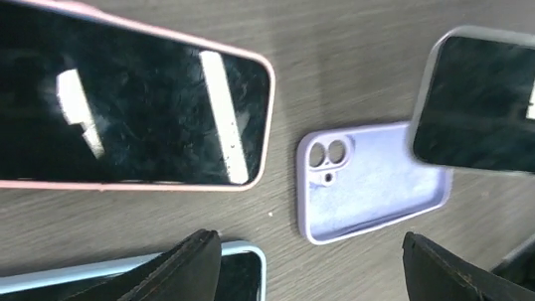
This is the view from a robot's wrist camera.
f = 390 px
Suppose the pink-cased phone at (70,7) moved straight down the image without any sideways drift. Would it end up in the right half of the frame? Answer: no
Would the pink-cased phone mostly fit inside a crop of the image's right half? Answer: no
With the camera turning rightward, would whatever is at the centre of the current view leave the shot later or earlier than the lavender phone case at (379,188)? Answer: earlier
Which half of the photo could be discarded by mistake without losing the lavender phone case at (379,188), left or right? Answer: left
